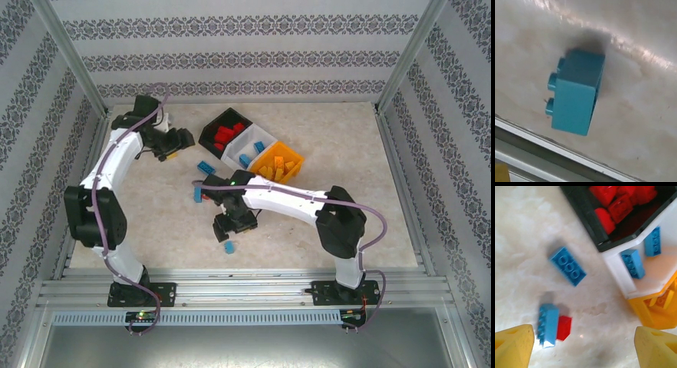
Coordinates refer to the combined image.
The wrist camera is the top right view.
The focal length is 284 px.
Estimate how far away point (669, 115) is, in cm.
17.0
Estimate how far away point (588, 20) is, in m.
0.148
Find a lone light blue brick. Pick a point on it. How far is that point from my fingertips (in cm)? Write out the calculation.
Where the fingertips would meet: at (603, 177), depth ~ 9.3 cm
Lone light blue brick: at (576, 91), depth ~ 13.2 cm
Forward = object depth - fingertip depth = 13.2 - 9.3 = 3.9 cm
Right of the fingertips ~ -1.2 cm
Down from the fingertips ~ -2.6 cm
Distance = sqrt(forward**2 + right**2 + down**2) = sqrt(3.9**2 + (-1.2)**2 + (-2.6)**2) = 4.8 cm
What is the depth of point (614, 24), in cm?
14.7
